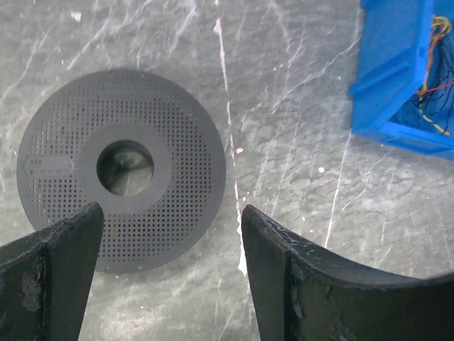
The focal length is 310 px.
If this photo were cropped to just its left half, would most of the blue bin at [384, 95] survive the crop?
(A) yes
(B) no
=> B
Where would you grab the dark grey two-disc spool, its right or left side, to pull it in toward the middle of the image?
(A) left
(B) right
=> B
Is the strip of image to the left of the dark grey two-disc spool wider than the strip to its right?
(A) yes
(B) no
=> B
